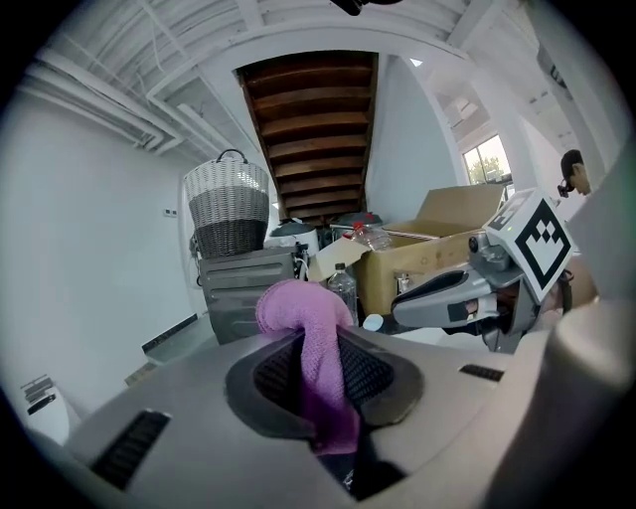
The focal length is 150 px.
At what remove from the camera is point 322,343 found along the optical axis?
85 mm

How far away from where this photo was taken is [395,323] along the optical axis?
0.453m

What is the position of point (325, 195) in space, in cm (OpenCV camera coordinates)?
(8.5, -91.6, 222.6)

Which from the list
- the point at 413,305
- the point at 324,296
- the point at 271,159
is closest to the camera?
the point at 324,296

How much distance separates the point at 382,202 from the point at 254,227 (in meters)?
1.729

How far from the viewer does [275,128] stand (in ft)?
4.219

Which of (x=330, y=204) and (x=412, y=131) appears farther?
(x=330, y=204)

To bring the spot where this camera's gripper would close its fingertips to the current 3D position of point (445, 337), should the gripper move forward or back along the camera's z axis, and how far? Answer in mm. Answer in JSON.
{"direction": "forward", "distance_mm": 224}

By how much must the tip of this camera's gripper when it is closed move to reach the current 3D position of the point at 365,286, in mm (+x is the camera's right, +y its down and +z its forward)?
(192, 90, 531)

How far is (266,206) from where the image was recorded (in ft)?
2.364

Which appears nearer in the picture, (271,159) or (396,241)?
(396,241)

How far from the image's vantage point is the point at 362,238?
0.835m

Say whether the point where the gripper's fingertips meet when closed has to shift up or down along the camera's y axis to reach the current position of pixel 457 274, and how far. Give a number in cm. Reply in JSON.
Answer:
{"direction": "up", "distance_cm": 2.9}

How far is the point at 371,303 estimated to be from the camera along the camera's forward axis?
24.28 inches

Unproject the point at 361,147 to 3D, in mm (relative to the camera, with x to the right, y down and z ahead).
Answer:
(498, -1295, 1556)

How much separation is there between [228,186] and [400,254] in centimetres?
72.1

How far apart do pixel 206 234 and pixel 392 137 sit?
1805 mm

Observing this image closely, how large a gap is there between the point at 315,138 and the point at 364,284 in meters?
1.741

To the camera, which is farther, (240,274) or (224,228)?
(240,274)

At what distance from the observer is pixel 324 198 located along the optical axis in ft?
7.330

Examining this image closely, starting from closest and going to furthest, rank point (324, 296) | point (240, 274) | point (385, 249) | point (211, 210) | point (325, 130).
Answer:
point (324, 296) → point (211, 210) → point (240, 274) → point (385, 249) → point (325, 130)

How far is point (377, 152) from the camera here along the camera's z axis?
1655 millimetres

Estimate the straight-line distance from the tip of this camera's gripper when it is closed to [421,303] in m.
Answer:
0.094

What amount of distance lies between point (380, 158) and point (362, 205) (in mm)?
894

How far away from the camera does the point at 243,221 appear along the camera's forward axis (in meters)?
0.594

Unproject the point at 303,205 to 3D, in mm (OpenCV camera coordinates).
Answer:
(-259, -778, 2293)

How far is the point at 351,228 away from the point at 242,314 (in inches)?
33.47
